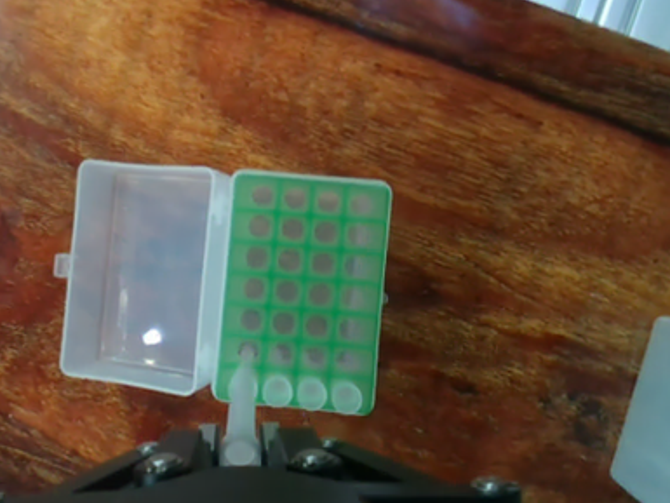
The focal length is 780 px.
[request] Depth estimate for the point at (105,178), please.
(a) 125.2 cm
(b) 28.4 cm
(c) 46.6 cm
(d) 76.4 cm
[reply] c
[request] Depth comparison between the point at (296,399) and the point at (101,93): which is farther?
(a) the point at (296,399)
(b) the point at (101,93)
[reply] b
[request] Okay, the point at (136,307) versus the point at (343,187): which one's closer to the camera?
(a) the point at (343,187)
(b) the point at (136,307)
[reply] a
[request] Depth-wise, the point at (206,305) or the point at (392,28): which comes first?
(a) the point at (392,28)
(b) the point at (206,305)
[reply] b
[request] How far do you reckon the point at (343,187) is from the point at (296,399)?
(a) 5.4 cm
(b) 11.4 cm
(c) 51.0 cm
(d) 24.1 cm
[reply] b
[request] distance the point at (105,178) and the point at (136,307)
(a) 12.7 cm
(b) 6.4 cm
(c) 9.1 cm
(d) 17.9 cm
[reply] c
